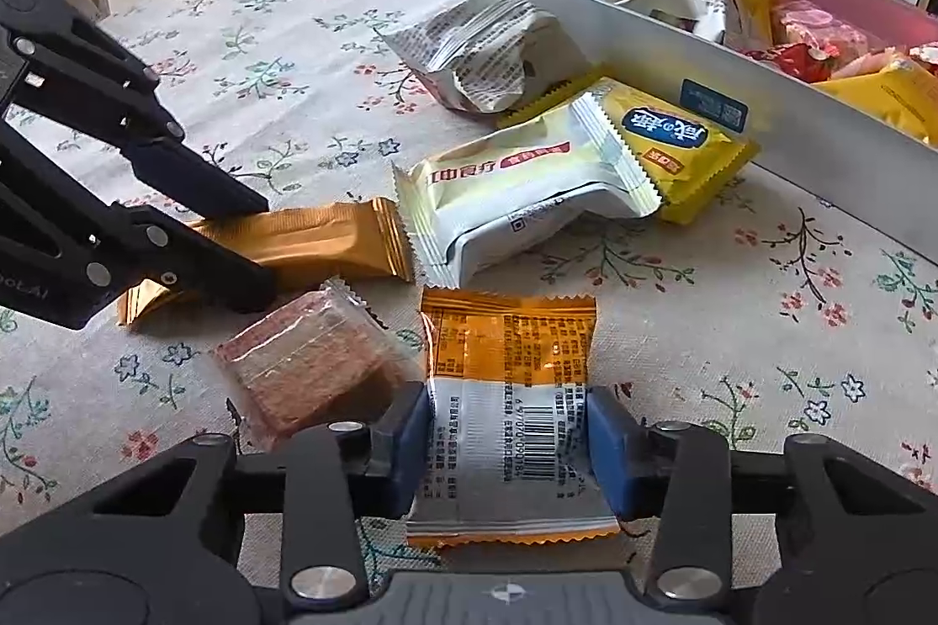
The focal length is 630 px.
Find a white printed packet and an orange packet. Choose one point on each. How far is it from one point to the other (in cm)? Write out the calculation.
White printed packet: at (482, 49), depth ~ 25.2 cm
Orange packet: at (510, 474), depth ~ 13.0 cm
Offset across the image ~ 13.3 cm
Depth offset = 25.2 - 13.0 = 12.2 cm
Straight-line distance = sqrt(offset across the image**2 + depth offset**2) = sqrt(13.3**2 + 12.2**2) = 18.0 cm
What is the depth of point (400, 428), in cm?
10.6
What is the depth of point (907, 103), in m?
0.22
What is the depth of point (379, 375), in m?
0.16
